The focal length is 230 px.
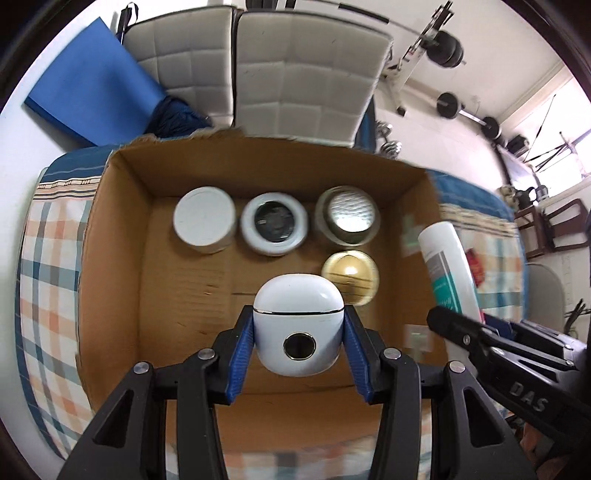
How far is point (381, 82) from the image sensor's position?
1.524 metres

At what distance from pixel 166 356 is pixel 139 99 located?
2.340 feet

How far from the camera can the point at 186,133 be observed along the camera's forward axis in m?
0.568

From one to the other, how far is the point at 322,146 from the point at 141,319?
274mm

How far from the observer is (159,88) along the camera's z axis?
0.498m

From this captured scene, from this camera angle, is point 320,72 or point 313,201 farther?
point 320,72

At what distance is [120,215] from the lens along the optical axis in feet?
0.588

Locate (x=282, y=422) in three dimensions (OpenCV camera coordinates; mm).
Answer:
(-13, 156, 162)

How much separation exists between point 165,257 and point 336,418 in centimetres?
25.3

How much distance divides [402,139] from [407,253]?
1514mm

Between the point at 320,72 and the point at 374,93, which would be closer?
the point at 320,72

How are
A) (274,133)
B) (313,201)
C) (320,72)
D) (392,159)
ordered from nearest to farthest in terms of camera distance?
1. (392,159)
2. (313,201)
3. (320,72)
4. (274,133)

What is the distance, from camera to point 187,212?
0.696ft

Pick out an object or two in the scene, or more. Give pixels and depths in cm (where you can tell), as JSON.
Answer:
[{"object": "grey padded headboard", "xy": [296, 81], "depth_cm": 48.5}, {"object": "blue mat", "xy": [92, 88]}, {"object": "open cardboard box", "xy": [122, 265], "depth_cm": 18.6}, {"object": "white rounded case", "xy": [299, 325], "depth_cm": 10.2}]

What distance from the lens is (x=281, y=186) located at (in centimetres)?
24.6

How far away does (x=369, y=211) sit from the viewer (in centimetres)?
23.1

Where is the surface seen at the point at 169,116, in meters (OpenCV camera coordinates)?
(-0.406, -0.433, 0.543)

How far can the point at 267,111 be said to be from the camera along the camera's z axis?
0.579 m
